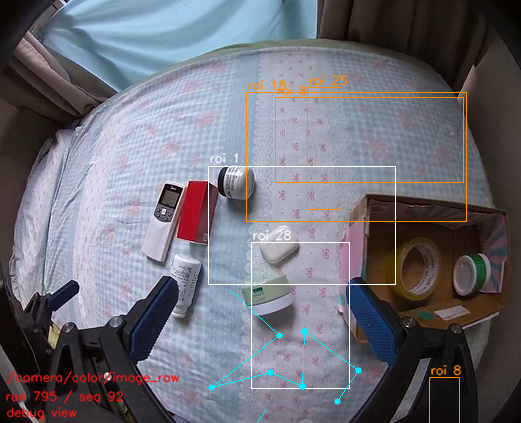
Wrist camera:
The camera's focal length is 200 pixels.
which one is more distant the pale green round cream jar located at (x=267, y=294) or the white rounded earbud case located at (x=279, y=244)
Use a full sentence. When the pale green round cream jar located at (x=267, y=294) and the white rounded earbud case located at (x=279, y=244) are compared by camera distance, the farther is the white rounded earbud case.
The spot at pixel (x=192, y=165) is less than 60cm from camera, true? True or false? True
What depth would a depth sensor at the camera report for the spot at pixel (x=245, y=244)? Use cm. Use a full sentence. Relative to the camera, the spot at pixel (x=245, y=244) sits at a depth of 32.6cm.
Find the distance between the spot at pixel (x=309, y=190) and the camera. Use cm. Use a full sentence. Along the camera's viewing axis, the spot at pixel (x=309, y=190) is 31.7cm out.
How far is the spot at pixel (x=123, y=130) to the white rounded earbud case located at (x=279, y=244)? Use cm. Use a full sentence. Measured point to point, the spot at pixel (x=123, y=130) and the white rounded earbud case located at (x=279, y=244) are 56.3cm apart.
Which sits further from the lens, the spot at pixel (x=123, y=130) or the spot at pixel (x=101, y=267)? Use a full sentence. Between the spot at pixel (x=123, y=130) and the spot at pixel (x=101, y=267), the one that lies farther from the camera is the spot at pixel (x=123, y=130).
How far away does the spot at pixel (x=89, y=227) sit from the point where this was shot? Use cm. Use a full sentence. The spot at pixel (x=89, y=227) has a depth from the camera of 42.7cm.
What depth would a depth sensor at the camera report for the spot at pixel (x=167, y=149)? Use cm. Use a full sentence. Judging by eye, the spot at pixel (x=167, y=149) is 40.0cm from the camera.
